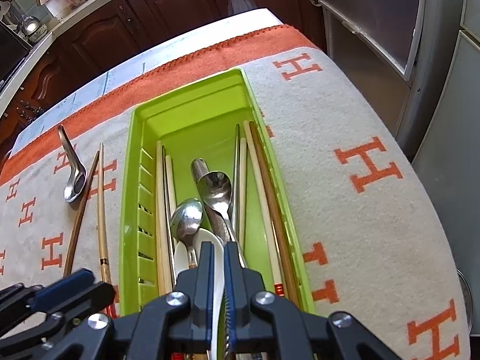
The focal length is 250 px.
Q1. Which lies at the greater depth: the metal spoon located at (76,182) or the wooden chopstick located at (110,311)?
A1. The metal spoon.

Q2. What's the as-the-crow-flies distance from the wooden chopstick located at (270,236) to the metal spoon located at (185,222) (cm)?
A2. Around 6.5 cm.

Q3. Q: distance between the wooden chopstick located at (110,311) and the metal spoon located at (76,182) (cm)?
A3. Around 17.5 cm.

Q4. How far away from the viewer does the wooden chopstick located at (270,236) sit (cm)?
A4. Around 17.5 cm.

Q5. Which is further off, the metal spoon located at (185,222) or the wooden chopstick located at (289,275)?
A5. The metal spoon.

